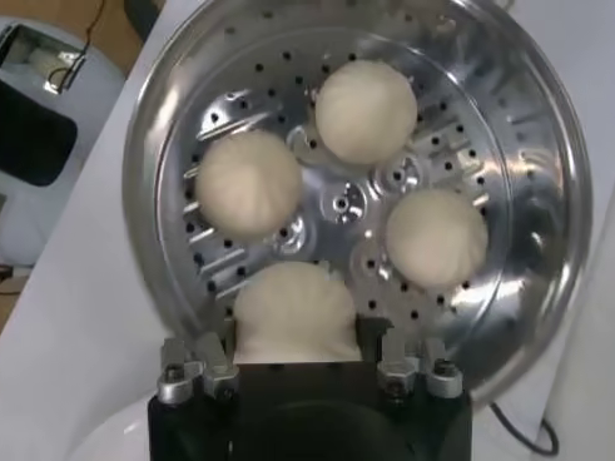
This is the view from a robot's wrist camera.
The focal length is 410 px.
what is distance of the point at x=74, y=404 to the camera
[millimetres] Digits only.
410

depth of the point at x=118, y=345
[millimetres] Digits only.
424

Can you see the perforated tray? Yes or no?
Yes

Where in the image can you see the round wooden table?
Round wooden table not found

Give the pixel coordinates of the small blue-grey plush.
Small blue-grey plush not found

